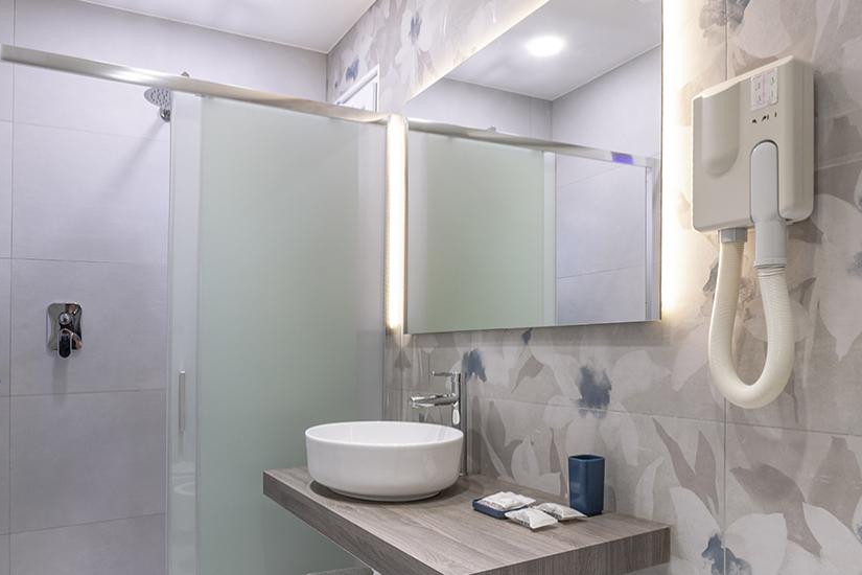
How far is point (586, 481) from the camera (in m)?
1.407
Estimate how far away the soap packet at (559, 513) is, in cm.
139.1
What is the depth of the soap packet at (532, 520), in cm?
136.5
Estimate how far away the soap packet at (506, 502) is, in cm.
148.9
